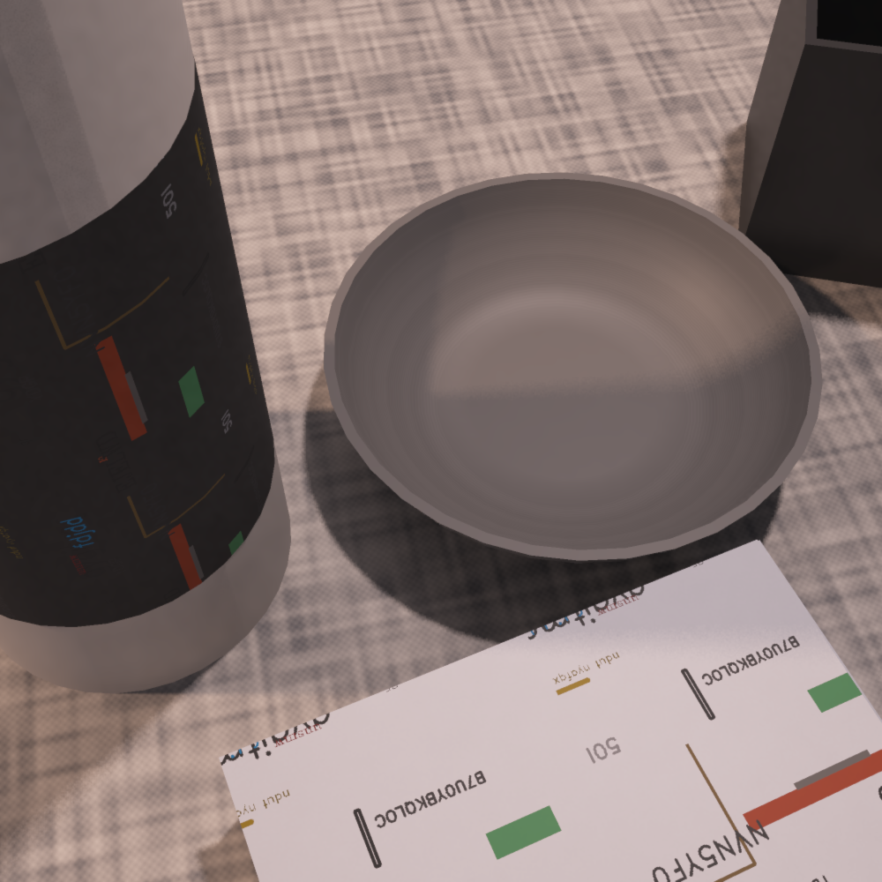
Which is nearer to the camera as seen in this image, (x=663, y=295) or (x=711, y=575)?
(x=711, y=575)

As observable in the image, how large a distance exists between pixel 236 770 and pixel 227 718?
0.042 metres

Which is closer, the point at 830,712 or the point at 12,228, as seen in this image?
the point at 12,228

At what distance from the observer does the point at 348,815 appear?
0.244 meters

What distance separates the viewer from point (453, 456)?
0.331 m

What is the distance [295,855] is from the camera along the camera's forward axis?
239mm

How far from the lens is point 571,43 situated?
17.67 inches

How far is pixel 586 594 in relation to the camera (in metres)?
0.311

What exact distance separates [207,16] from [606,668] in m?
0.326

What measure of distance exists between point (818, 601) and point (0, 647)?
0.221 m

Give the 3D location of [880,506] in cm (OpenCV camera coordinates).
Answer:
(12.7, 1.9, 32.7)

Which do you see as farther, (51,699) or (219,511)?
(51,699)

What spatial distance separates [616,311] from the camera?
36.2cm

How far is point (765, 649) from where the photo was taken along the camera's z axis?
10.48 inches

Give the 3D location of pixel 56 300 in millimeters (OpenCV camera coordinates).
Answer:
(-61, -22, 180)

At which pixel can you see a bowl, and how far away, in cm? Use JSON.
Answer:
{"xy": [572, 367], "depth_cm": 35.1}

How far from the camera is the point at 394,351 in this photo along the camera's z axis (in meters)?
0.344

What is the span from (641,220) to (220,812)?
216 millimetres
